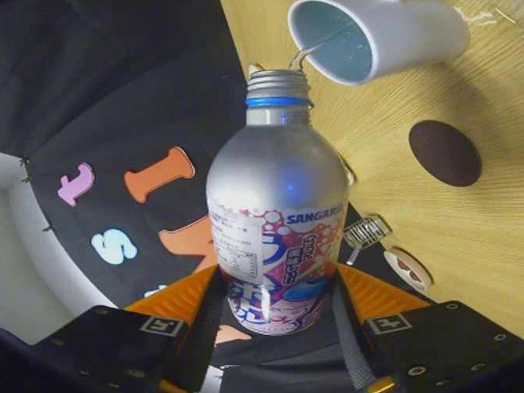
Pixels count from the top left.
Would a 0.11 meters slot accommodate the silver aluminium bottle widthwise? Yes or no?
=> Yes
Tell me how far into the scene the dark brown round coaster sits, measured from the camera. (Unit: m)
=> 0.183 meters
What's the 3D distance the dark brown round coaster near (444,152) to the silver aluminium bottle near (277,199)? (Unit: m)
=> 0.178 meters
